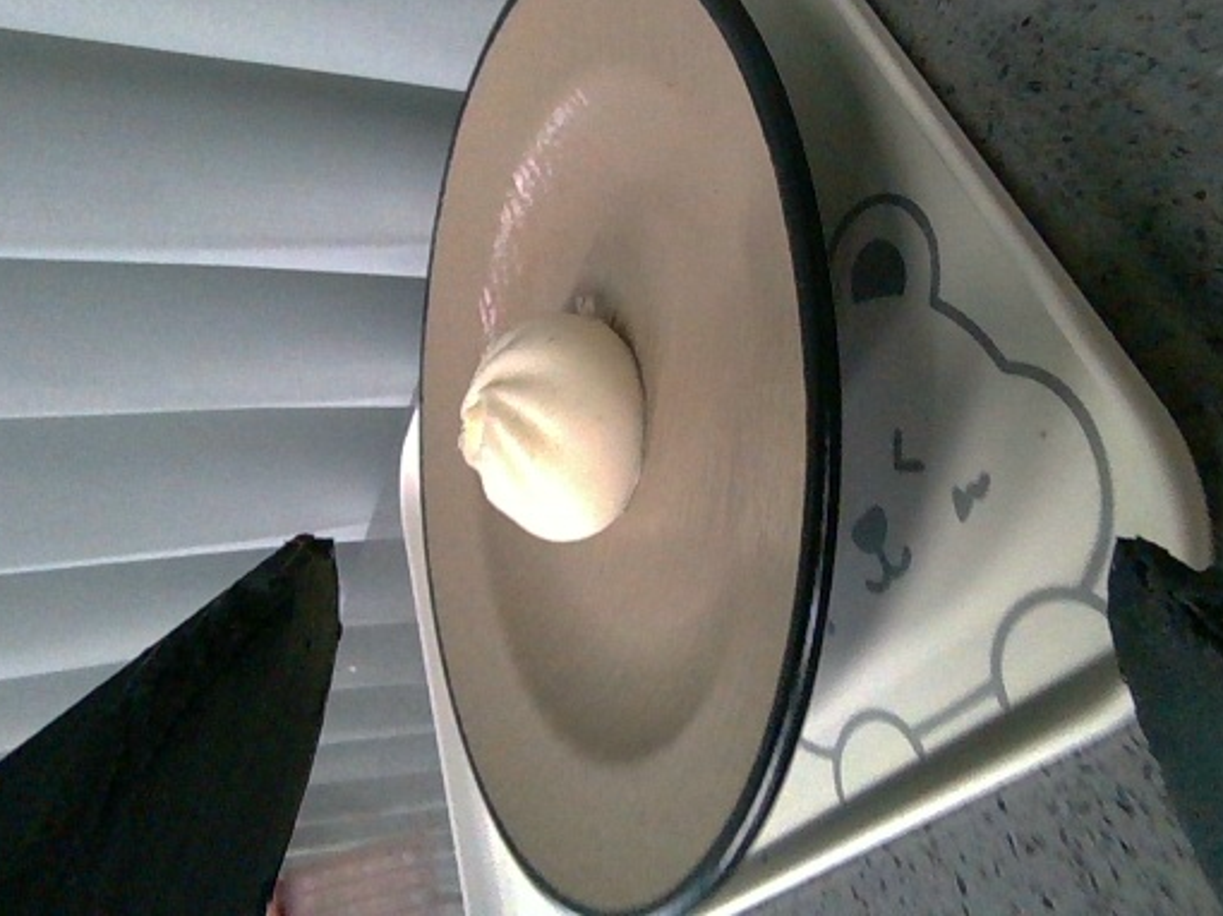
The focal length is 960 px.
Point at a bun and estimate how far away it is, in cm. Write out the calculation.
Position in the image: (555, 428)
Opposite edges: (505, 334), (616, 519)
Size in the image = √((616 - 505)² + (519 - 334)²) = 216 px
Real size ≈ 5.3 cm
Distance from the camera = focal length × real size / size in the image = 960 × 5.3 / 216 = 23.6 cm
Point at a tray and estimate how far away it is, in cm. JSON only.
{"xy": [981, 557], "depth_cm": 16.5}
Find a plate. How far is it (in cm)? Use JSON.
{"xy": [670, 557], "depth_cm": 21.9}
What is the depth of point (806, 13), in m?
0.211
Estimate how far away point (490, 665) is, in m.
0.276
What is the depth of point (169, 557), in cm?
61.6
